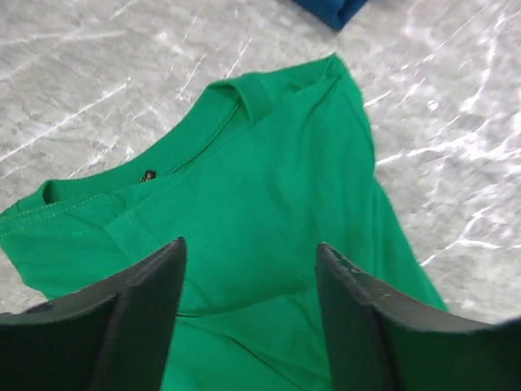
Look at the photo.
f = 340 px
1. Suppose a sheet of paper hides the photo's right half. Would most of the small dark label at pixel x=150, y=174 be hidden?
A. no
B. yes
A
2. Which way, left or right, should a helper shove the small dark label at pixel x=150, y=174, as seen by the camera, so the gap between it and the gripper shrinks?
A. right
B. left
A
